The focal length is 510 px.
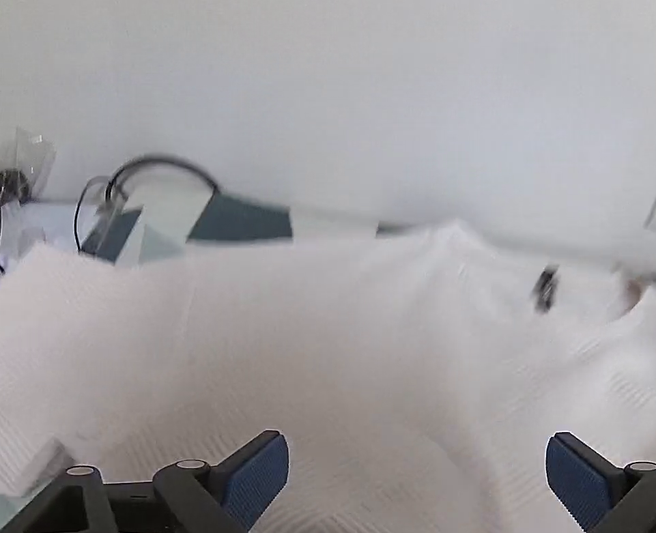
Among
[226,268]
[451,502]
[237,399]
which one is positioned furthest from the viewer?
[226,268]

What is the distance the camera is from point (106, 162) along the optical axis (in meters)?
0.532

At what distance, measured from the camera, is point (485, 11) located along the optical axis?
1.264ft

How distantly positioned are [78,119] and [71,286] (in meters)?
0.202

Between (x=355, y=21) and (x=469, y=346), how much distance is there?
0.972 feet

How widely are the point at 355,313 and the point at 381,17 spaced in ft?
0.846

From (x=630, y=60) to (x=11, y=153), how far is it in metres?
0.678

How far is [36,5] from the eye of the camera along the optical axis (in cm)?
42.8

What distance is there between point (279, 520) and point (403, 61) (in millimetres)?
379

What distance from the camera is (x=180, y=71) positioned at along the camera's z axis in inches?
18.36

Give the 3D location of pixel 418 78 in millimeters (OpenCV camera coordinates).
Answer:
(77, -172, 437)

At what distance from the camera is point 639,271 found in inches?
20.03

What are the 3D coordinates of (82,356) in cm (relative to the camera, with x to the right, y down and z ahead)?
(-19.8, 6.5, 36.9)

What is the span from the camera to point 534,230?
507mm

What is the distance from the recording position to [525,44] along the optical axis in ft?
1.298

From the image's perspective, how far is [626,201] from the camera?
464 mm

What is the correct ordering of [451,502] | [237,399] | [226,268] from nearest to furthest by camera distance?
[451,502] → [237,399] → [226,268]

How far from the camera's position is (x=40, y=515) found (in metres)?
0.075

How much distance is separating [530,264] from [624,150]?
15.5 centimetres

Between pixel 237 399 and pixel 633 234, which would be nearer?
pixel 237 399

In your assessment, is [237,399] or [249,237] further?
[249,237]

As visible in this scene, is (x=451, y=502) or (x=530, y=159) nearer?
(x=451, y=502)

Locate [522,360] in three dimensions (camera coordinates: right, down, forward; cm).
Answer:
(15.5, 7.5, 38.2)
